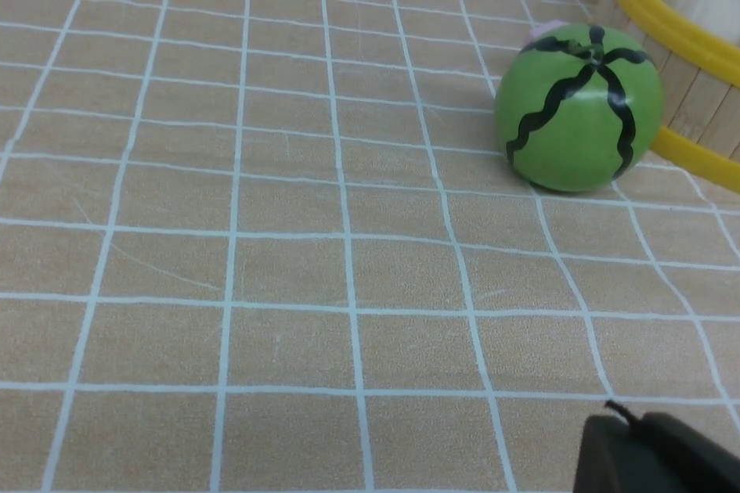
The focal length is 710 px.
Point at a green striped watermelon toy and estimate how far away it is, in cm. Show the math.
Location: (579, 108)
Opposite edges: (533, 40), (622, 173)
Span in pixels = sqrt((622 - 533)^2 + (173 - 40)^2) = 160 px
True span: about 7.2 cm
Depth = focal length * true span / span in pixels = 710 * 7.2 / 160 = 31.9 cm
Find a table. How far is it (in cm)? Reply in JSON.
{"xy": [243, 328], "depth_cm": 25.9}
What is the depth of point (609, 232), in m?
0.34
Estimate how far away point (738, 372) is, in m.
0.28
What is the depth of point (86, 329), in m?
0.25
